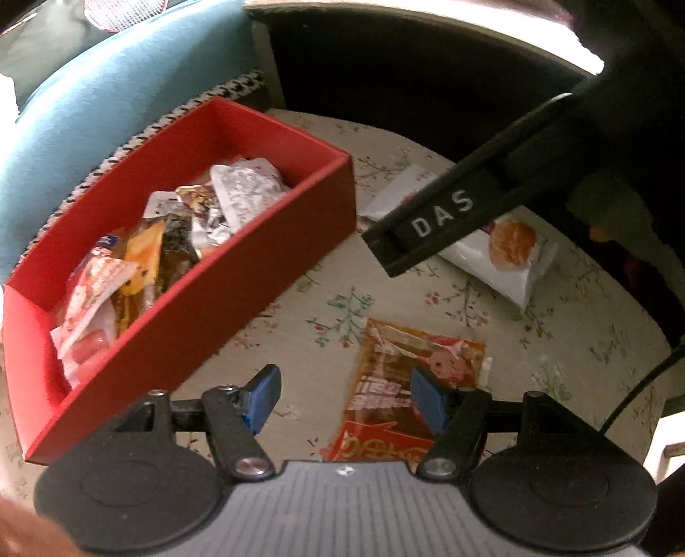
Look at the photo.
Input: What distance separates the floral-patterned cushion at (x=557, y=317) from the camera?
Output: around 19.5 centimetres
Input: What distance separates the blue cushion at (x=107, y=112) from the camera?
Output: around 18.9 centimetres
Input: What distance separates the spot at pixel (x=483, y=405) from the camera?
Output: around 8.7 centimetres
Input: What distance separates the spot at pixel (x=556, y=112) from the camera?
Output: around 6.0 centimetres
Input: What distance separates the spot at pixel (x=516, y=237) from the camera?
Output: around 18.4 centimetres
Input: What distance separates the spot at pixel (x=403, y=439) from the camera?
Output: around 16.7 centimetres
